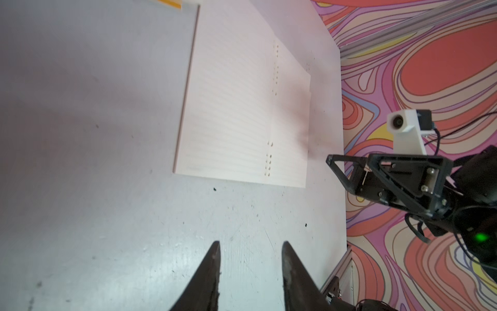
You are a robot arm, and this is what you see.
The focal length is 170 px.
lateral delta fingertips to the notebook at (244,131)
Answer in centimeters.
0.8 cm to the left

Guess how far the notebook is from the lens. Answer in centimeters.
about 24.4 cm

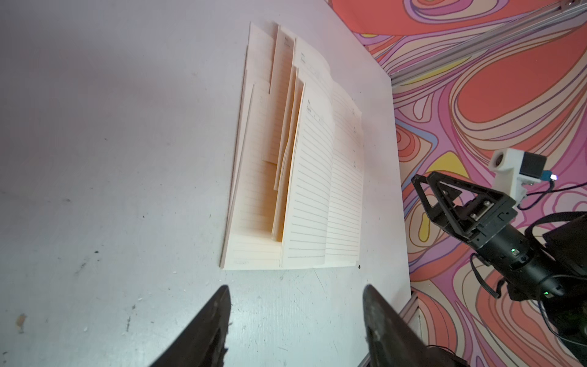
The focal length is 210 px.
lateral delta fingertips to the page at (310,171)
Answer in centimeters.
2.1 cm to the right

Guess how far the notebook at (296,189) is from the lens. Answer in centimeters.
about 24.1 cm

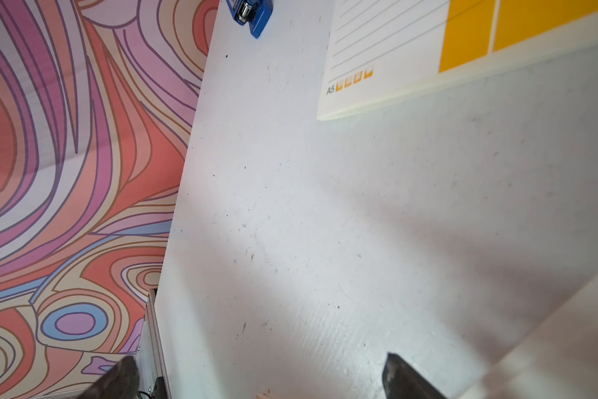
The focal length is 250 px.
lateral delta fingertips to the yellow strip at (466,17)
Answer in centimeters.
9.0 cm to the right

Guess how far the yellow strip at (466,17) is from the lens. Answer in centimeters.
about 11.3 cm

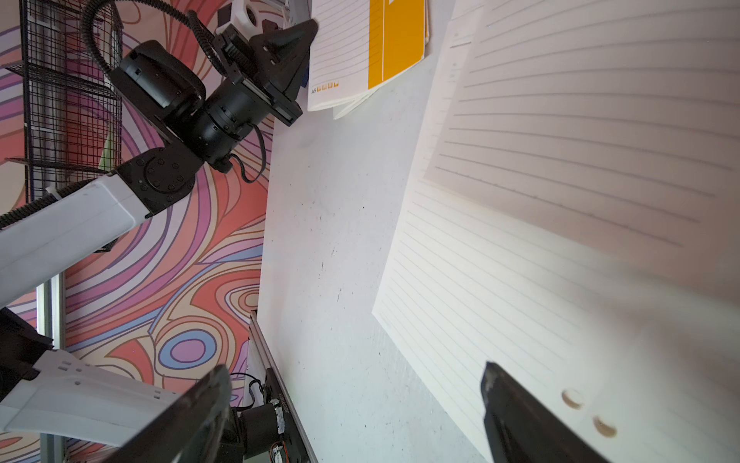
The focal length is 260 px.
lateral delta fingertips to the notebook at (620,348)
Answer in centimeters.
11.1 cm to the right

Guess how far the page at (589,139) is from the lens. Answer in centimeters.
about 12.0 cm

